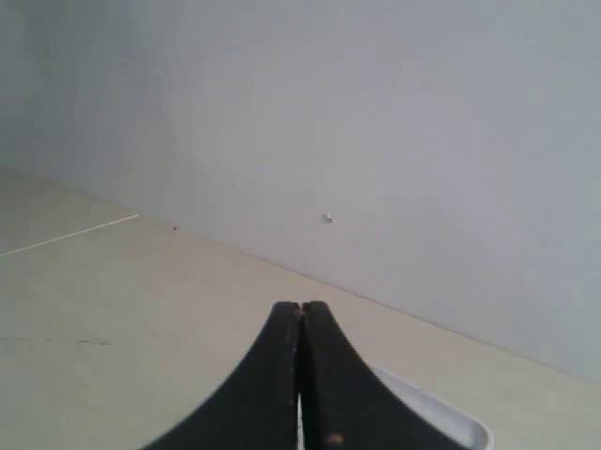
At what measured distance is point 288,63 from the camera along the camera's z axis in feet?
2.327

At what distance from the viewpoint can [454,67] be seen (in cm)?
57.6

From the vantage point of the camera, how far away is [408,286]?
71.0cm

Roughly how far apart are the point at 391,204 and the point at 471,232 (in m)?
0.119

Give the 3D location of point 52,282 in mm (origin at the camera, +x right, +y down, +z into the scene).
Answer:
(-397, 121, 751)

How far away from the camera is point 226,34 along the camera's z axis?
759 millimetres

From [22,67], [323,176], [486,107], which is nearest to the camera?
[486,107]

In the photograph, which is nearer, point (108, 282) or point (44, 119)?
point (108, 282)

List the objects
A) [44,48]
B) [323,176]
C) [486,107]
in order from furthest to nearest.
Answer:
[44,48] > [323,176] > [486,107]

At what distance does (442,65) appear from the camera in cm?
58.2

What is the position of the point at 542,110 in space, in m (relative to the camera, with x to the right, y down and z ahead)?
(0.280, -0.112, 0.537)

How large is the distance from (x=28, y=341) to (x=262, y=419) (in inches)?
25.89

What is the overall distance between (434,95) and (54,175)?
3.297ft

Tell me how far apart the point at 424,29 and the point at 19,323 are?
666mm

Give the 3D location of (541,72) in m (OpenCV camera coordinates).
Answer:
(0.273, -0.152, 0.526)

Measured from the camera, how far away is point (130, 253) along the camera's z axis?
86.7 cm

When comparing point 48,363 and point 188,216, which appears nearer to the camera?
point 48,363

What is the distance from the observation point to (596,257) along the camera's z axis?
0.549 m

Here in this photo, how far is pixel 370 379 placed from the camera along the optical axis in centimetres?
8.1

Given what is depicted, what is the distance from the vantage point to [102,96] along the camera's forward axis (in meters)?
0.989

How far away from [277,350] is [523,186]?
1.840 feet

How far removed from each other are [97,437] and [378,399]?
496 millimetres

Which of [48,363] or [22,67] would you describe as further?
[22,67]
